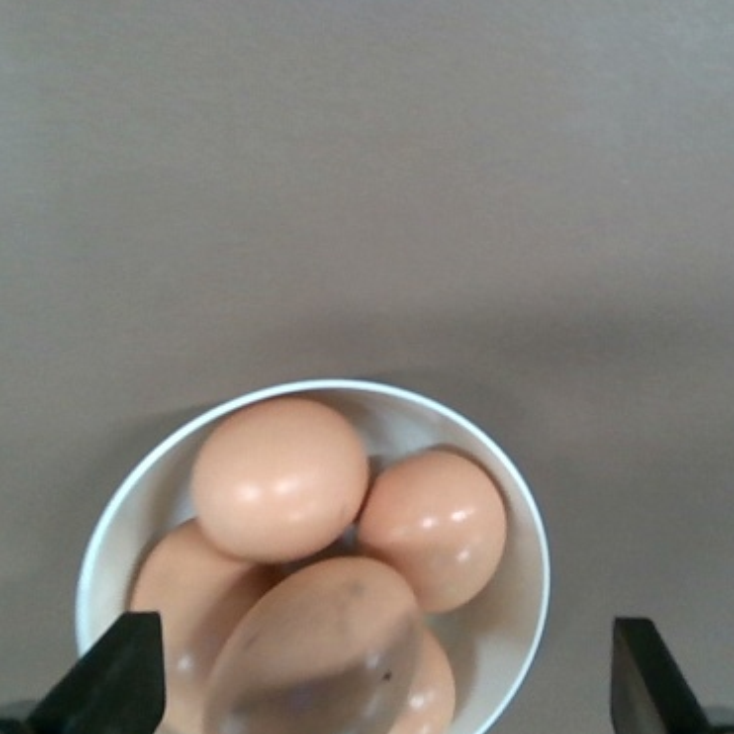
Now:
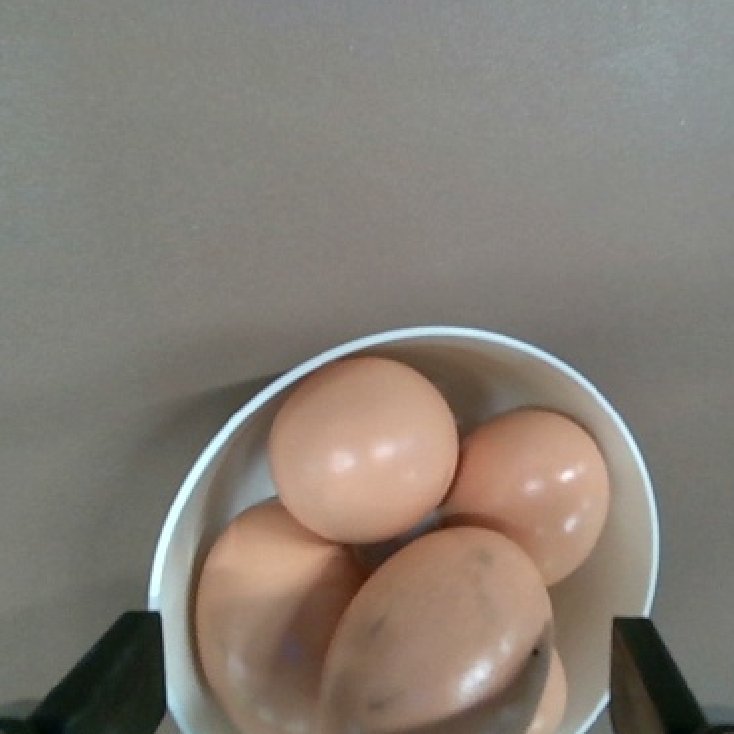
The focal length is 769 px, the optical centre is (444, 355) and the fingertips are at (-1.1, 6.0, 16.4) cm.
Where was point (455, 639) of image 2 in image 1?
[313, 660]
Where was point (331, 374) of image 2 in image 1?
[252, 412]
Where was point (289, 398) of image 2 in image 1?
[215, 430]
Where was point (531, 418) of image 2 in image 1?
[436, 460]
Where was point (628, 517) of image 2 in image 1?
[523, 550]
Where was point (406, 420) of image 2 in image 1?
[310, 459]
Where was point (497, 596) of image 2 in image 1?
[359, 624]
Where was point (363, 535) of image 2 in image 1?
[266, 556]
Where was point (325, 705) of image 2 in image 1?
[208, 703]
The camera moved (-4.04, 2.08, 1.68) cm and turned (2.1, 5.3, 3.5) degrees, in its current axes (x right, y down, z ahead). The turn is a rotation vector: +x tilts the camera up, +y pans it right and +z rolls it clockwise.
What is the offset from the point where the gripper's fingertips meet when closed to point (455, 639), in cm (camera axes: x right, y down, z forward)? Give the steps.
Match in image 1: (313, 660)
Lens distortion: small
With the camera's turn undone = (313, 660) rotated by (-2.1, -5.3, -3.5) degrees = (256, 709)
Disparity in x = 256 - 455 = -199 px
Pixels from centre = 256 - 444 = -188 px
Depth = (focal length * move right - pixels from centre * move ahead) / disparity = (769 * (-4.04) - (-188) * 1.68) / (-199) = (-3106.76 - (-315.84)) / (-199) = -2790.92 / (-199) = 14.0 cm
Right of the camera = (x - centre x) * depth / focal length = (455 - 444) * 14.0 / 769 = 0.2 cm
Down from the camera = (y - centre y) * depth / focal length = (639 - 355) * 14.0 / 769 = 5.2 cm
Offset = (right, down, depth) - fingertips = (0.2, 5.2, 14.0) - (-1.1, 6.0, 16.4) = (1.3, -0.8, -2.4) cm
Would the fingertips close on that exact spot? maybe
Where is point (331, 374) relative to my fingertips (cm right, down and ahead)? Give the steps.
Match in image 1: (252, 412)
Lens distortion: small
With the camera's turn undone = (252, 412) rotated by (-2.1, -5.3, -3.5) degrees = (178, 457)
Disparity in x = 178 - 331 = -153 px
Pixels from centre = 178 - 444 = -266 px
Depth = (focal length * move right - pixels from centre * move ahead) / disparity = (769 * (-4.04) - (-266) * 1.68) / (-153) = (-3106.76 - (-446.88)) / (-153) = -2659.88 / (-153) = 17.4 cm
Right of the camera = (x - centre x) * depth / focal length = (331 - 444) * 17.4 / 769 = -2.6 cm
Down from the camera = (y - centre y) * depth / focal length = (374 - 355) * 17.4 / 769 = 0.4 cm
Offset = (right, down, depth) - fingertips = (-2.6, 0.4, 17.4) - (-1.1, 6.0, 16.4) = (-1.5, -5.6, 1.0) cm
Would the fingertips close on that exact spot? no
